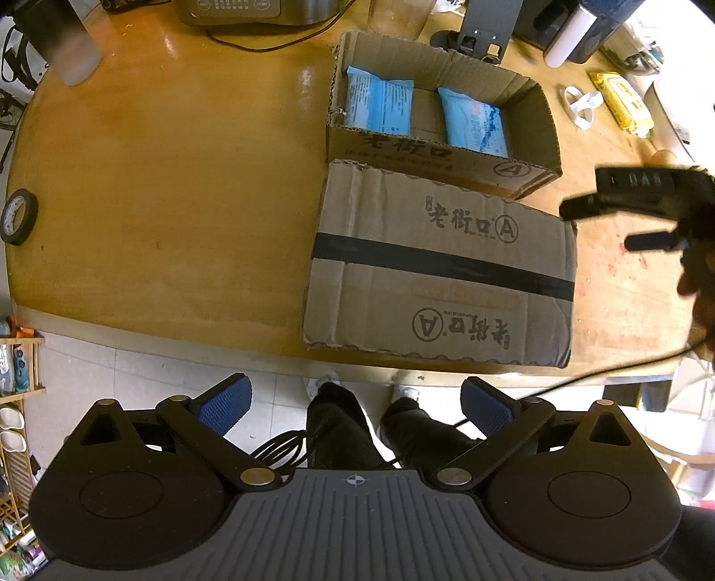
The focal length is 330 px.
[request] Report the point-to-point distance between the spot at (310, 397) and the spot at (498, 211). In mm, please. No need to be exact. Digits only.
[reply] 877
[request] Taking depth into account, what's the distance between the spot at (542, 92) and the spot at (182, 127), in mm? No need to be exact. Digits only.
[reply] 401
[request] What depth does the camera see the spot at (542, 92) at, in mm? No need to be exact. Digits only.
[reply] 272
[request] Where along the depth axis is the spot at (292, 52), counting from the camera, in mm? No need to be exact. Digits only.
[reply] 315
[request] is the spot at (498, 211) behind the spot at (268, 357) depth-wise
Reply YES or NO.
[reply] NO
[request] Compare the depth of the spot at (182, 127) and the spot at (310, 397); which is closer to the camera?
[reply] spot at (182, 127)
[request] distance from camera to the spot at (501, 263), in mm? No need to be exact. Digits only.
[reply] 235
